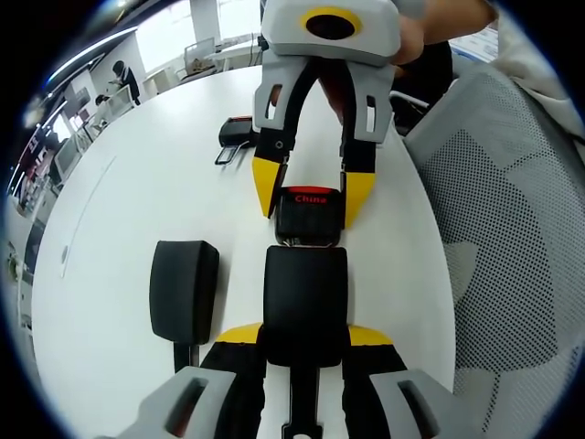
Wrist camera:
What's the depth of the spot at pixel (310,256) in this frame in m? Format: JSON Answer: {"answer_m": 0.111}
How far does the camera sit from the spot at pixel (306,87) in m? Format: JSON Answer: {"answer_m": 0.116}
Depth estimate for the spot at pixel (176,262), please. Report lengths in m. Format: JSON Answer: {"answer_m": 0.115}
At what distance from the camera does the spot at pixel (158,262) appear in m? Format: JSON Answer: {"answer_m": 0.114}
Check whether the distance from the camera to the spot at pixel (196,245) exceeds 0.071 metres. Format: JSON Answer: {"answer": true}
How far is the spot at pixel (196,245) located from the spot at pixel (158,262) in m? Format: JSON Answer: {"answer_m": 0.035}
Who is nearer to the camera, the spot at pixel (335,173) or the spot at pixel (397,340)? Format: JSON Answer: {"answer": "spot at pixel (397,340)"}
